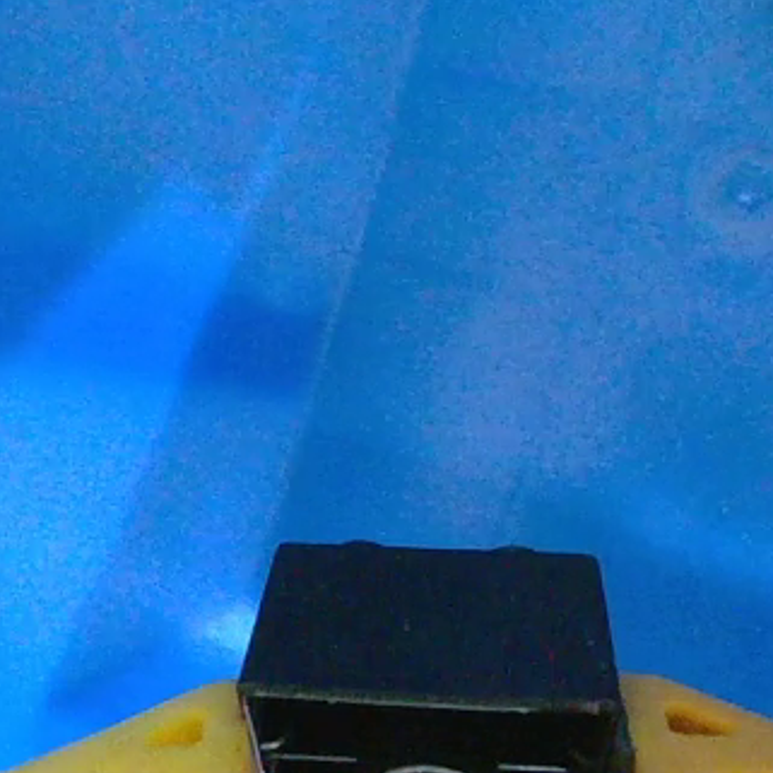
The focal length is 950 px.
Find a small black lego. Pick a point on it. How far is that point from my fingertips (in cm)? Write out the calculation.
Where the fingertips would meet: pixel (437, 735), depth ≈ 9.3 cm
Small black lego: pixel (429, 750), depth ≈ 8.1 cm
Forward = object depth - fingertip depth = 8.1 - 9.3 = -1.2 cm
Right of the fingertips ≈ -0.1 cm
Down from the fingertips ≈ -0.3 cm
Straight-line distance = √(forward² + right² + down²) = √((-1.2)² + (-0.1)² + (-0.3)²) = 1.2 cm
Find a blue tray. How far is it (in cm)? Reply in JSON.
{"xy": [25, 160], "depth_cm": 9.3}
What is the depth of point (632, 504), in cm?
15.4
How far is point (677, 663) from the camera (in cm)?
15.0
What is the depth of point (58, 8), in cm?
9.1
